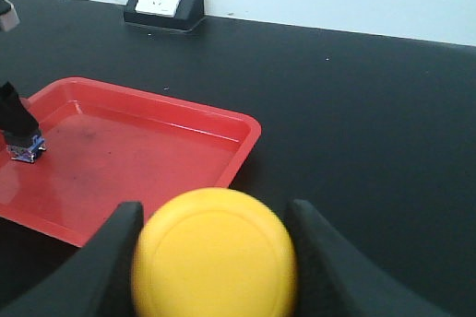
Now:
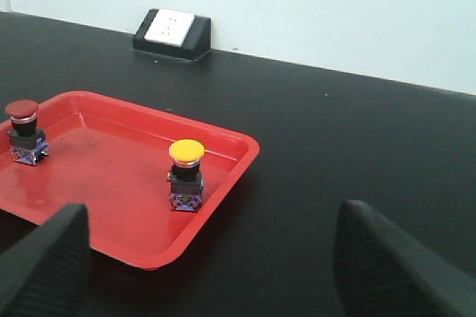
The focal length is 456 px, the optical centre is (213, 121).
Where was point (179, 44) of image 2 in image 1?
[171, 14]
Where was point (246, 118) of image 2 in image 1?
[246, 92]
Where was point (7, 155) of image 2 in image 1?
[4, 154]
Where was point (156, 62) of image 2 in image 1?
[149, 35]
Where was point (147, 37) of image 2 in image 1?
[137, 8]
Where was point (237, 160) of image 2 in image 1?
[240, 142]
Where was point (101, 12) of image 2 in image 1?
out of view
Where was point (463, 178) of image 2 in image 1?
[472, 143]
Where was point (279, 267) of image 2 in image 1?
hidden
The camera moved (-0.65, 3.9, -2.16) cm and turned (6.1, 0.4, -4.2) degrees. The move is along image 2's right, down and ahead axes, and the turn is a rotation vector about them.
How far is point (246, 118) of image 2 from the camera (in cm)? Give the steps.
Same point in image 1: (246, 92)
Lens distortion: small
With the camera's turn undone = (246, 92) rotated by (-6.1, -0.4, 4.2) degrees = (243, 143)
Parallax in y = 143 - 118 = 25 px
Pixels from centre = 143 - 121 = 22 px
Depth = (focal length * move down - pixels from centre * move ahead) / parallax = (456 * 3.9 - 22 * (-2.16)) / 25 = (1778.4 - (-47.52)) / 25 = 1825.92 / 25 = 73.0 cm
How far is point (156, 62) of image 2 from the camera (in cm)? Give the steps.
Same point in image 1: (149, 35)
Lens distortion: small
With the camera's turn undone = (149, 35) rotated by (-6.1, -0.4, 4.2) degrees = (151, 80)
Parallax in y = 80 - 62 = 18 px
Pixels from centre = 80 - 121 = -41 px
Depth = (focal length * move down - pixels from centre * move ahead) / parallax = (456 * 3.9 - (-41) * (-2.16)) / 18 = (1778.4 - 88.56) / 18 = 1689.84 / 18 = 93.9 cm
